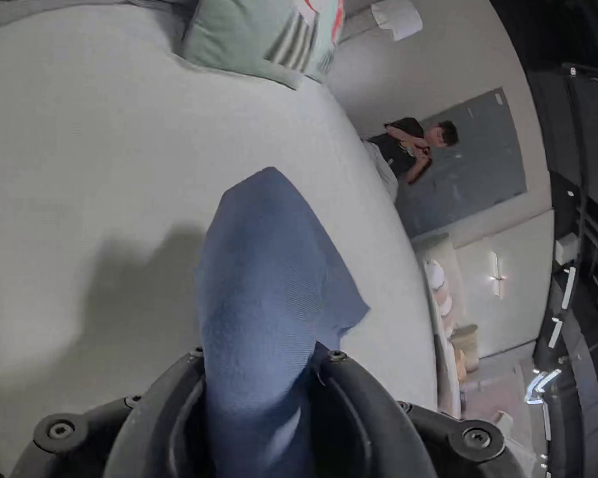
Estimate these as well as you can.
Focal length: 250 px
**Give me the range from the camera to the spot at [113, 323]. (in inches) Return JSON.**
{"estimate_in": 4}

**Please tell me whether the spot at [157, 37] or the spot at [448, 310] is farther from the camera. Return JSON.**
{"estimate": "spot at [448, 310]"}

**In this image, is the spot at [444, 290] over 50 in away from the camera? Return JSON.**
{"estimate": true}

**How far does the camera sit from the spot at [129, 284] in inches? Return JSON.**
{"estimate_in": 5}

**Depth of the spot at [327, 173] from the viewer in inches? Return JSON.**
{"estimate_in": 19}

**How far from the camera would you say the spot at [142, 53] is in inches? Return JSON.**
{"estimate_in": 7}

